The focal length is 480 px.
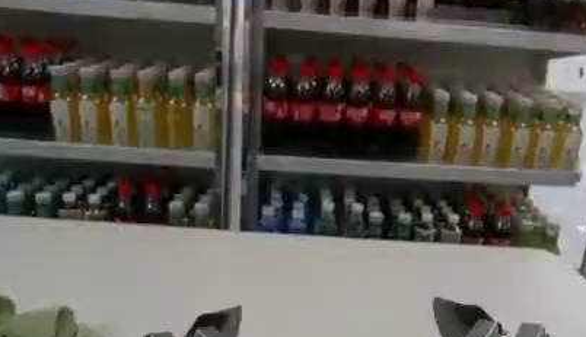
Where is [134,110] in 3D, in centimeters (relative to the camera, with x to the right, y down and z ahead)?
(-40.8, -14.8, 130.7)

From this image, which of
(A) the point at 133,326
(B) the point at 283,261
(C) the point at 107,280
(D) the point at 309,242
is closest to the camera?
(A) the point at 133,326

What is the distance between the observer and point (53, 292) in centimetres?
44.1

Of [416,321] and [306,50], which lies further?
[306,50]

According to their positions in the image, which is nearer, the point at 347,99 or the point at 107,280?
the point at 107,280

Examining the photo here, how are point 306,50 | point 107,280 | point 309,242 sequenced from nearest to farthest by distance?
point 107,280 < point 309,242 < point 306,50

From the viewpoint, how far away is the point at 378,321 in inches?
16.26

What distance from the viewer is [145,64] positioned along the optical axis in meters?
1.49

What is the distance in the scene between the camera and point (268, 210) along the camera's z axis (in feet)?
4.41

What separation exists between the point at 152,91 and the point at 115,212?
1.130ft

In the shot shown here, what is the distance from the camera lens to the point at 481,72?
1.57 metres

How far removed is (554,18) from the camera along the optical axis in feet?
4.16

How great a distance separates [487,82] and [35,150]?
1351 millimetres

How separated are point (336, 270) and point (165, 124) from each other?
92.4 centimetres

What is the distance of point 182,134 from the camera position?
1.32 meters

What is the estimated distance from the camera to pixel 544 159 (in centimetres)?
128.2

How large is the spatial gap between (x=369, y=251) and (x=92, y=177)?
119.8 centimetres

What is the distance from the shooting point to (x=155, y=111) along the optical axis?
4.271 feet

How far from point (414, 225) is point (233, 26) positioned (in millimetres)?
697

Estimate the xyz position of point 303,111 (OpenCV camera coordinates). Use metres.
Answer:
(0.031, -0.146, 1.289)

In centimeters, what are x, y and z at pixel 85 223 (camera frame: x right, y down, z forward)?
(-25.1, 6.8, 60.1)

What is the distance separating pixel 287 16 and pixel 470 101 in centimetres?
51.5

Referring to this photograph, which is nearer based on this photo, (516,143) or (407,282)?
(407,282)
